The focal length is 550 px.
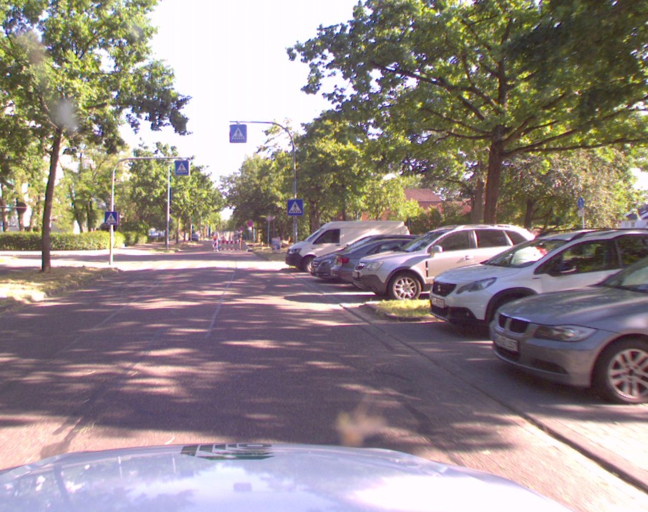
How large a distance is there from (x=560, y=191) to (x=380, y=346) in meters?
32.1

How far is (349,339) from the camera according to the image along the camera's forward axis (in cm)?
833

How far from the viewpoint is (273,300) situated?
42.0ft

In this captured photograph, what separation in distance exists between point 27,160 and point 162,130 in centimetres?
1212

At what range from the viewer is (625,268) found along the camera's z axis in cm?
715

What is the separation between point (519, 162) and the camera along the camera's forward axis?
35894mm

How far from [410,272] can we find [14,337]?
28.1 ft

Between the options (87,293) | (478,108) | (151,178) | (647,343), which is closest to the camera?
(647,343)

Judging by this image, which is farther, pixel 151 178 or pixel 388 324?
pixel 151 178

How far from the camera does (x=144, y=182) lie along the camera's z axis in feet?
191

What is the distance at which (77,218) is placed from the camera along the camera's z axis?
61.0 m

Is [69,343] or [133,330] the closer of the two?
[69,343]

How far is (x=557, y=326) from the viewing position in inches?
229

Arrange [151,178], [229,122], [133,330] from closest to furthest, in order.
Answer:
[133,330]
[229,122]
[151,178]

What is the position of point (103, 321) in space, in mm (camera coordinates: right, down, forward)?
(-3935, 1165, 9280)

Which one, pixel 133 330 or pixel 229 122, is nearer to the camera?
pixel 133 330

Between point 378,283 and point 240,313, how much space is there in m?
3.93

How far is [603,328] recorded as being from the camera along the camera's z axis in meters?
5.66

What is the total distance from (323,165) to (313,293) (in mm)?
22330

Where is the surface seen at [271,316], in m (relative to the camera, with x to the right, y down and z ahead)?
(-1.05, 1.10, 10.20)

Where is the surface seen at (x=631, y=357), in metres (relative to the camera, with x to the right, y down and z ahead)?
(2.67, 0.89, 5.70)

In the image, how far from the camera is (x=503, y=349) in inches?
257

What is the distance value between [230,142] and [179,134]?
426 cm
